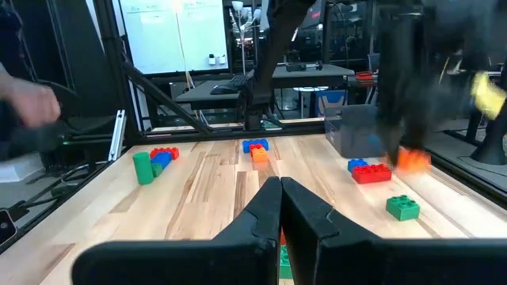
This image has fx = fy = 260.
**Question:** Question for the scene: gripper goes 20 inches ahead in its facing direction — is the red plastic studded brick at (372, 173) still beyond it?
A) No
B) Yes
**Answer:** A) No

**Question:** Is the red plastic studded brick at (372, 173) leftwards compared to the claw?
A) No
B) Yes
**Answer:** A) No

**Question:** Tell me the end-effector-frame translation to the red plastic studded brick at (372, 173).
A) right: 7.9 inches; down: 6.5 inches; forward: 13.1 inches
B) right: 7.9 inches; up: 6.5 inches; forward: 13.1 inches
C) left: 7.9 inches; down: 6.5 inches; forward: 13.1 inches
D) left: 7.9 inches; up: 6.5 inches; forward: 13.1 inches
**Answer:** A) right: 7.9 inches; down: 6.5 inches; forward: 13.1 inches

